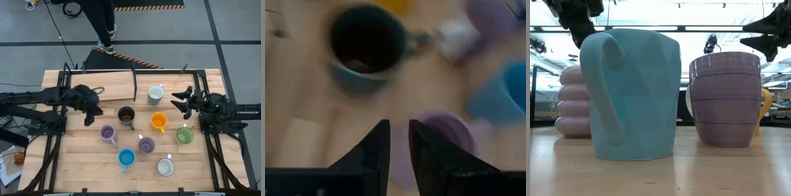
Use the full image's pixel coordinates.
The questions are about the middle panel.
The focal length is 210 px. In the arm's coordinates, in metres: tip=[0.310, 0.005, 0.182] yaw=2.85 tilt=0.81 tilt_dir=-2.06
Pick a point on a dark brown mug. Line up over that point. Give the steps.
Dark brown mug: at (366, 42)
Spot straight below the gripper: (364, 168)
Gap right in the image ~ -0.009 m
Gap up in the image ~ 0.160 m
Image right, in the arm's axes = (cos(yaw), sin(yaw)) = (cos(2.85), sin(2.85)) = (-0.958, 0.287)
Image up, in the arm's axes = (-sin(yaw), cos(yaw)) = (-0.287, -0.958)
Move = gap right * image right + gap up * image up = -0.009 * (-0.958, 0.287) + 0.160 * (-0.287, -0.958) = (-0.037, -0.156) m
New position = tip + move = (0.310, 0.005) + (-0.037, -0.156) = (0.273, -0.151) m
Distance to move = sqrt((-0.037)**2 + (-0.156)**2) = 0.160 m
Lined up already (within 0.02 m)? 0.160 >= 0.02, so no
